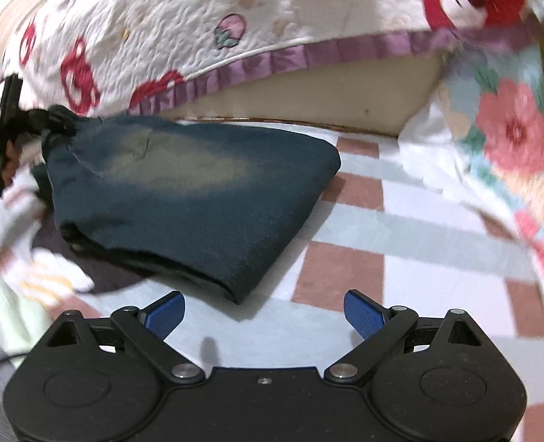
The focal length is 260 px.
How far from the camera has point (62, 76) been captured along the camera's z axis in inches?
22.39

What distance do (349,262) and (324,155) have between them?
0.401 feet

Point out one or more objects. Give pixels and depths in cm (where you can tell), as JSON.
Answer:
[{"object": "floral blanket", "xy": [510, 128]}, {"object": "purple frill", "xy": [205, 86], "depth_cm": 49.2}, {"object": "checked bed sheet", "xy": [357, 235], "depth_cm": 24.5}]

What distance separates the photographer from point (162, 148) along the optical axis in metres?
0.332

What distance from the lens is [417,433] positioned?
3.3cm

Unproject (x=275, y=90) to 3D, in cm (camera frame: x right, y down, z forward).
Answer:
(0.7, -24.4, 46.0)

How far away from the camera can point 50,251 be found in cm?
23.4

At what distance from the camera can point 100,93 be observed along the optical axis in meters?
0.570

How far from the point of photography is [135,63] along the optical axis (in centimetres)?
49.3

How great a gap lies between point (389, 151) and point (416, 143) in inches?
2.47

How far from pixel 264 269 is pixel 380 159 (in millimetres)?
272

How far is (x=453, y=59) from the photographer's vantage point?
0.293 m

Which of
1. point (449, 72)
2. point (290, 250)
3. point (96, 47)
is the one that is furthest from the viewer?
point (96, 47)

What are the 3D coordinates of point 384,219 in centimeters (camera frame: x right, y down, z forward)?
(11.6, -0.2, 26.0)

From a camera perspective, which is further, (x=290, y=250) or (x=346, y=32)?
(x=346, y=32)

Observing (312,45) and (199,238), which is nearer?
(199,238)

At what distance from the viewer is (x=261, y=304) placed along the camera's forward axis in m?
0.190

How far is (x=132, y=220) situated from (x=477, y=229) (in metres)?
0.362
